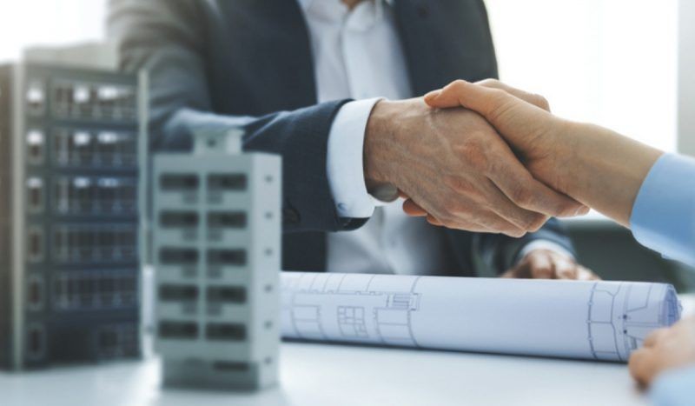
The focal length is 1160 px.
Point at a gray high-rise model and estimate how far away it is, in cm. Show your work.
Pixel: (216, 263)
Endpoints: (215, 133), (220, 387)
Apparent span = sqrt((220 - 215)^2 + (387 - 133)^2) = 254 px
Actual span: about 14.0 cm
Distance from the camera = focal length * actual span / apparent span = 1160 * 14.0 / 254 = 63.9 cm
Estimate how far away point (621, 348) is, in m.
0.75
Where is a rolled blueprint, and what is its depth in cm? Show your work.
Pixel: (479, 314)
Endpoints: (285, 307), (678, 317)
Apparent span = sqrt((678 - 285)^2 + (317 - 307)^2) = 393 px
Actual span: about 26.5 cm
Distance from the camera = focal length * actual span / apparent span = 1160 * 26.5 / 393 = 78.2 cm
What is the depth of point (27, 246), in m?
0.67
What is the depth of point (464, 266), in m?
1.29
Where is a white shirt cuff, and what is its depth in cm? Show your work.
Pixel: (349, 160)
Endpoints: (349, 217), (350, 102)
Apparent span = sqrt((350 - 349)^2 + (217 - 102)^2) = 115 px
Actual span: about 9.5 cm
Distance from the camera = focal length * actual span / apparent span = 1160 * 9.5 / 115 = 95.8 cm
